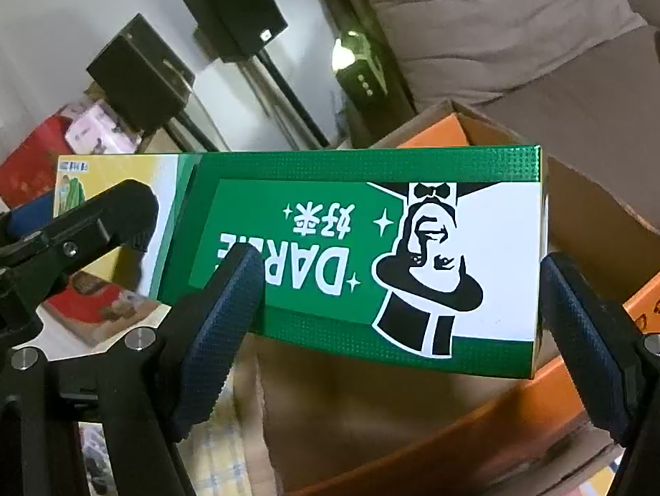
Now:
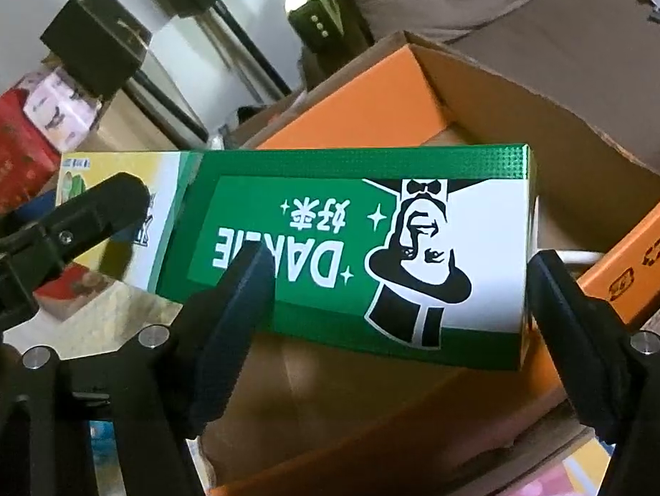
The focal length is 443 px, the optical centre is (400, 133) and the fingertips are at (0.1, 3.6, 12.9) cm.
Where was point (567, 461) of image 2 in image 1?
[584, 487]
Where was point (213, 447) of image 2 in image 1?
[279, 461]
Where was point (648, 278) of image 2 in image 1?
[658, 324]
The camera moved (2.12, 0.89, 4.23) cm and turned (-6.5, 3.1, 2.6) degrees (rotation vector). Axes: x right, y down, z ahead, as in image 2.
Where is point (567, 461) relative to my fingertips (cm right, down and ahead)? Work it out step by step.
Match in image 1: (584, 487)
Lens distortion: too large to triangulate
Estimated depth ≈ 20.9 cm
Right of the camera ≈ 10.7 cm
Down from the camera ≈ 20.9 cm
From the fingertips = (right, down, depth) − fingertips = (10.7, 20.9, 20.9) − (0.1, 3.6, 12.9) = (10.6, 17.3, 8.0) cm
Would the fingertips close on that exact spot? no
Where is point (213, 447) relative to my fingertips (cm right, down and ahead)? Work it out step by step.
Match in image 1: (279, 461)
Lens distortion: too large to triangulate
Estimated depth ≈ 15.7 cm
Right of the camera ≈ -8.8 cm
Down from the camera ≈ 14.9 cm
From the fingertips = (right, down, depth) − fingertips = (-8.8, 14.9, 15.7) − (0.1, 3.6, 12.9) = (-8.9, 11.3, 2.8) cm
Would the fingertips close on that exact spot? no
